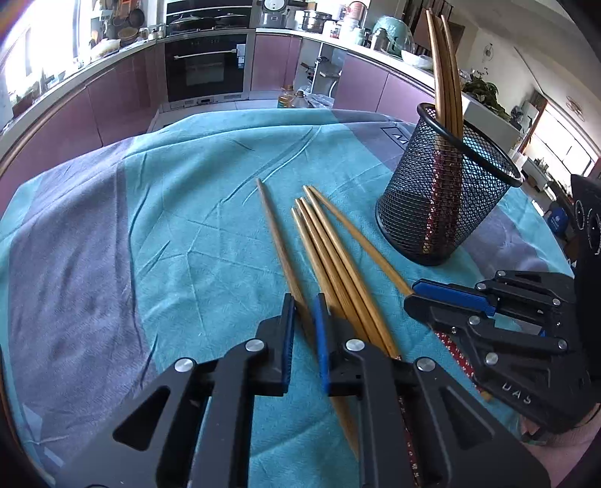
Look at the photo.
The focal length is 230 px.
What's the depth to the single outer chopstick at (274,229)? Measure in centimeters. A rough figure will do.
16 cm

What is the depth value of the spot at pixel (420,310)? Measure in centimeters. A rough figure will do.
13 cm

Which of the spot at pixel (172,203) or the spot at pixel (477,324) is the shorter distance from the camera?
the spot at pixel (477,324)

Give me the range from the camera to the built-in oven at (205,71). Measure in centimeters. A rough figure will do.
155 cm

